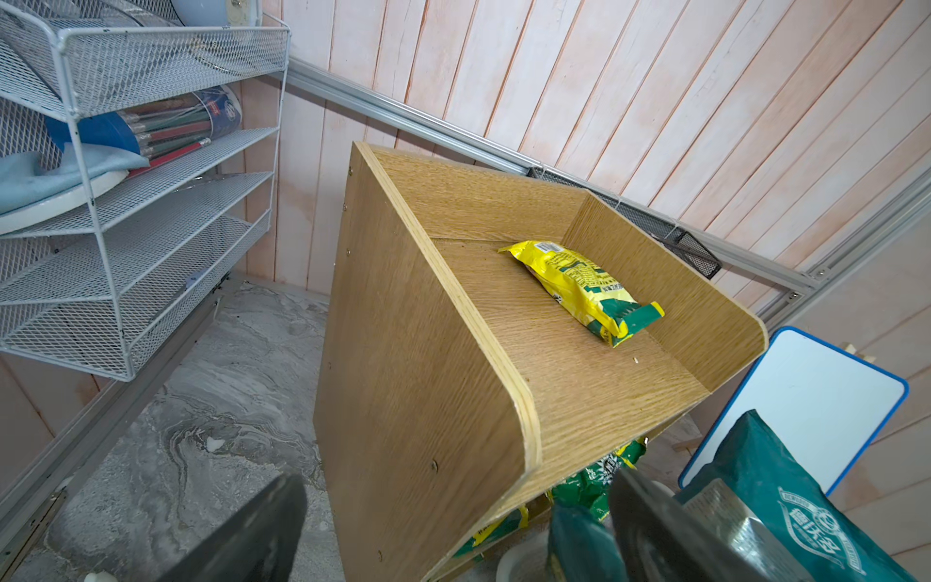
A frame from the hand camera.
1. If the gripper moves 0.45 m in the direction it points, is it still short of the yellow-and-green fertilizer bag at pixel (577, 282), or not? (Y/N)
N.
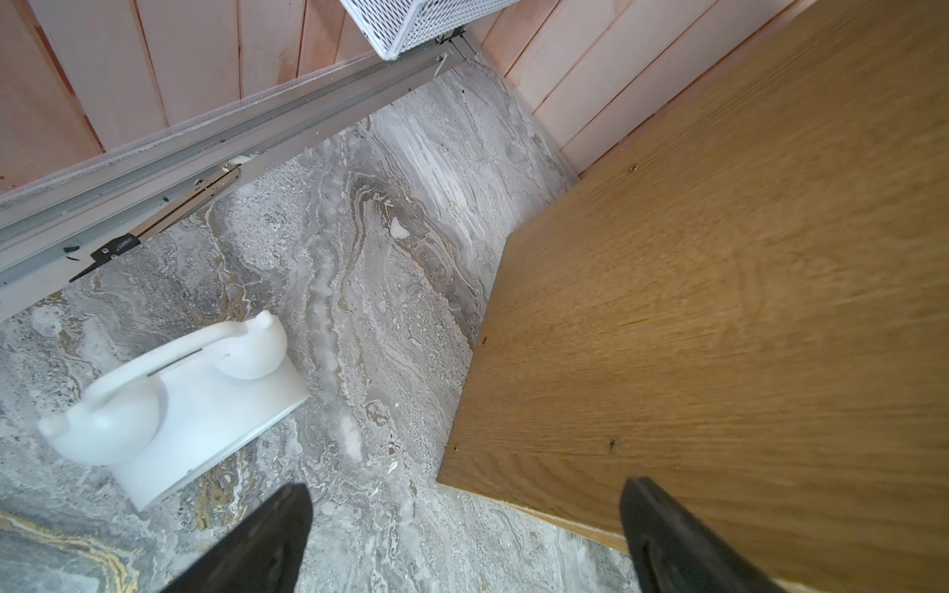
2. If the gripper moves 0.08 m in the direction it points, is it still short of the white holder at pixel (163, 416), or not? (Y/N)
N.
